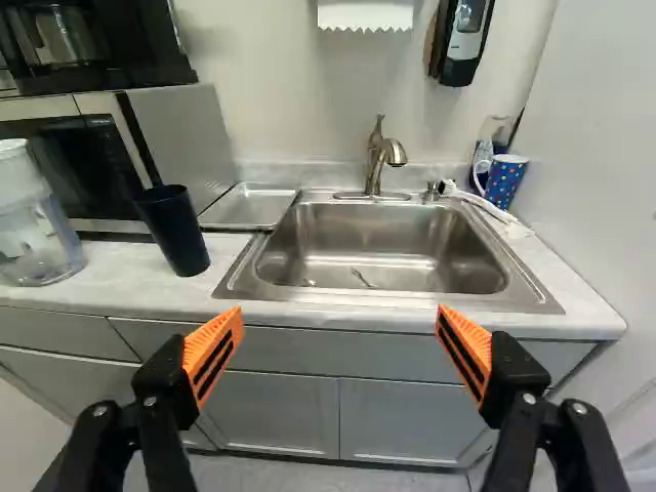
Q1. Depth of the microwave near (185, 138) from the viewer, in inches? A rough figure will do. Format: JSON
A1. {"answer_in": 21}

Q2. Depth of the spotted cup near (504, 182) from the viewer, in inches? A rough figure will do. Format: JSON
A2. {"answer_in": 25}

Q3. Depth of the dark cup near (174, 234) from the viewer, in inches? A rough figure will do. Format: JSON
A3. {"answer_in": 16}

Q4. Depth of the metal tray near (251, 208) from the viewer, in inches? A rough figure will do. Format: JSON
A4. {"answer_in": 27}

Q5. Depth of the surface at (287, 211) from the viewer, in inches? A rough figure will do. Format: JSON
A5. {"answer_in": 27}

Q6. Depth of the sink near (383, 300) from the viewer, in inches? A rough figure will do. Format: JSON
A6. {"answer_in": 17}

